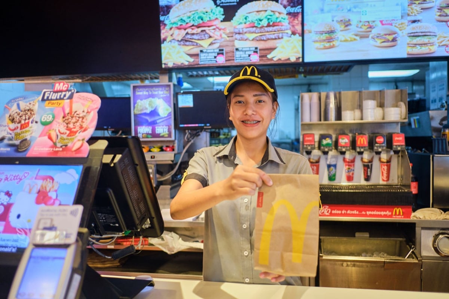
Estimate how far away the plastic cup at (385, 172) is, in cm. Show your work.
Opposite edges: (385, 162), (385, 182)
Actual size ≈ 18.9 cm
Apparent size = 182 − 162 = 20 px
Focal length ≈ 290 px
Depth = focal length × actual size ÷ apparent size = 290 × 18.9 ÷ 20 = 274.1 cm
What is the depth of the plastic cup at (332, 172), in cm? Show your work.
Opposite edges: (331, 164), (331, 181)
Actual size ≈ 17.1 cm
Apparent size = 181 − 164 = 17 px
Depth = focal length × actual size ÷ apparent size = 290 × 17.1 ÷ 17 = 291.7 cm
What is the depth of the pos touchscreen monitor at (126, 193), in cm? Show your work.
Opposite edges: (125, 136), (125, 234)
Actual size ≈ 31.3 cm
Apparent size = 234 − 136 = 98 px
Depth = focal length × actual size ÷ apparent size = 290 × 31.3 ÷ 98 = 92.6 cm
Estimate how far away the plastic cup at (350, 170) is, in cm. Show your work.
Opposite edges: (349, 159), (348, 182)
Actual size ≈ 22.4 cm
Apparent size = √((349 − 348)² + (182 − 159)²) = 23 px
Depth = focal length × actual size ÷ apparent size = 290 × 22.4 ÷ 23 = 282.4 cm
